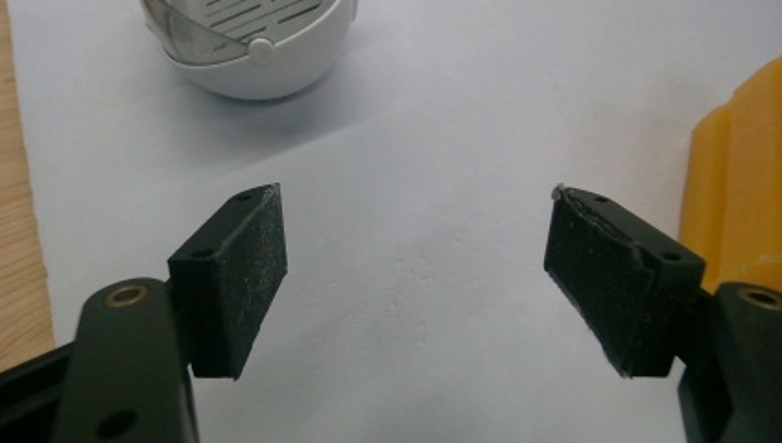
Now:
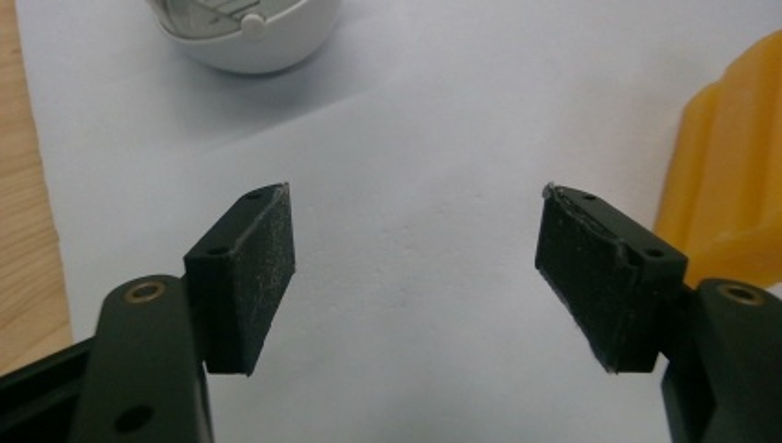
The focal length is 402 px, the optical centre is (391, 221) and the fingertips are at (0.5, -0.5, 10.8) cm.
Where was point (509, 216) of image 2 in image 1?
[527, 242]
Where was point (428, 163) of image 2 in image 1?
[440, 189]
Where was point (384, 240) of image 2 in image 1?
[399, 270]
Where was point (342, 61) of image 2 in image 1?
[347, 88]
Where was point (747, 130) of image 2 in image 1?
[771, 150]
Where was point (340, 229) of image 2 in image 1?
[351, 259]
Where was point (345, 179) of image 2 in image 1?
[355, 207]
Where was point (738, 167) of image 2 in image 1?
[768, 187]
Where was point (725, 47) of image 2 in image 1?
[726, 72]
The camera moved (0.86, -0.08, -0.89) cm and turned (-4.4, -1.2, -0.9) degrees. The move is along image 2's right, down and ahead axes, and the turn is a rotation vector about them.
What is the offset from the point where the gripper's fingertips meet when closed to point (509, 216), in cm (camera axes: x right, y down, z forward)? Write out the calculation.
Same point in image 1: (527, 242)
Lens distortion: small
Without the rotation = (527, 242) rotated by (4.4, 1.2, 0.9) degrees = (536, 213)
Shift in x = 536 − 509 = 27 px
Pixels from centre = 536 − 391 = 145 px
Depth = (focal length × move right − pixels from centre × move ahead) / shift = (402 × 0.86 − 145 × (-0.89)) / 27 = (345.72 − (-129.05)) / 27 = 474.77 / 27 = 17.6 cm
Right of the camera = (x − centre x) × depth / focal length = (509 − 391) × 17.6 / 402 = 5.2 cm
Down from the camera = (y − centre y) × depth / focal length = (216 − 221) × 17.6 / 402 = -0.2 cm
From the fingertips = (right, down, depth) − fingertips = (5.2, -0.2, 17.6) − (0.5, -0.5, 10.8) = (4.7, 0.3, 6.8) cm
If I closed now, would that point be between the fingertips? no
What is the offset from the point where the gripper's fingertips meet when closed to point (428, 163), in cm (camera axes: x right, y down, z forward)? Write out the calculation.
Same point in image 1: (440, 189)
Lens distortion: small
Without the rotation = (440, 189) rotated by (4.4, 1.2, 0.9) degrees = (450, 158)
Shift in x = 450 − 428 = 22 px
Pixels from centre = 450 − 391 = 59 px
Depth = (focal length × move right − pixels from centre × move ahead) / shift = (402 × 0.86 − 59 × (-0.89)) / 22 = (345.72 − (-52.51)) / 22 = 398.23 / 22 = 18.1 cm
Right of the camera = (x − centre x) × depth / focal length = (428 − 391) × 18.1 / 402 = 1.7 cm
Down from the camera = (y − centre y) × depth / focal length = (163 − 221) × 18.1 / 402 = -2.6 cm
From the fingertips = (right, down, depth) − fingertips = (1.7, -2.6, 18.1) − (0.5, -0.5, 10.8) = (1.2, -2.1, 7.3) cm
If I closed now, would that point be between the fingertips? no
